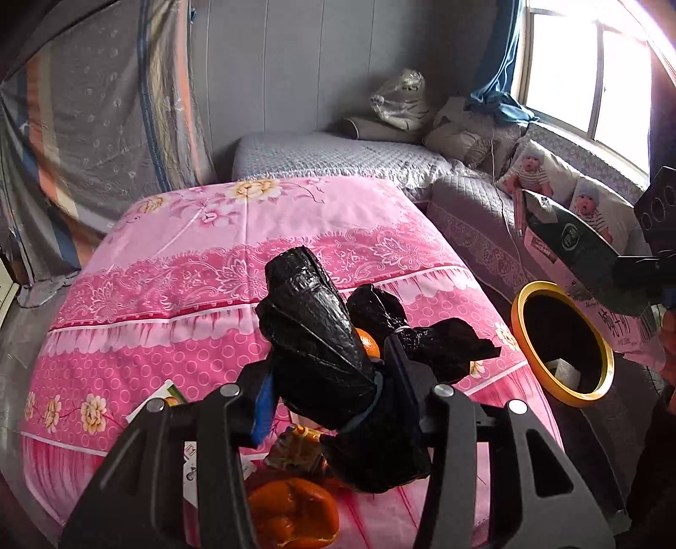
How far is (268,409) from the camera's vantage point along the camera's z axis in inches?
3.08

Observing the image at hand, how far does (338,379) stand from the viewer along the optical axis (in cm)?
9.3

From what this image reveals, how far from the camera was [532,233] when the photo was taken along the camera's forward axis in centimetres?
14.1

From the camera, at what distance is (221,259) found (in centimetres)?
36.3

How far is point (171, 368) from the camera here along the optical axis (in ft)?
0.73

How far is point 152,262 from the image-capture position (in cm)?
34.6

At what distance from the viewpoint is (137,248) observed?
0.37 meters

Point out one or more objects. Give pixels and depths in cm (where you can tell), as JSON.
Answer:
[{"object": "black plastic trash bag", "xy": [314, 338], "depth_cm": 9.6}, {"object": "yellow-rimmed trash bin", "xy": [561, 344]}, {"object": "grey sofa", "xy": [477, 202], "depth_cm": 97.3}, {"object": "pink bedspread", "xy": [202, 270], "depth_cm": 34.6}, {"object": "window", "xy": [592, 63]}, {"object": "orange snack wrapper", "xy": [296, 447], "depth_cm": 15.4}]

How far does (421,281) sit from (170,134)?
4.544 ft

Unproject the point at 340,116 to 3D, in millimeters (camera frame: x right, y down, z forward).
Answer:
(22, -1231, 1759)

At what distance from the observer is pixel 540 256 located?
149 mm

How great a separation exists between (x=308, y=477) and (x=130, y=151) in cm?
156.1

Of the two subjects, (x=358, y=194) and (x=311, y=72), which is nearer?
(x=358, y=194)

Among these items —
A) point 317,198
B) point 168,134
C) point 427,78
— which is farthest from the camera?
point 427,78

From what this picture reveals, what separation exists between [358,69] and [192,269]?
2.00 meters

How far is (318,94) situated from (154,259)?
181.2 centimetres

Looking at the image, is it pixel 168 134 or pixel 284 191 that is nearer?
pixel 284 191

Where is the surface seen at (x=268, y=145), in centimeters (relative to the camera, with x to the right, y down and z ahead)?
(-41.0, -75.5, 135.8)
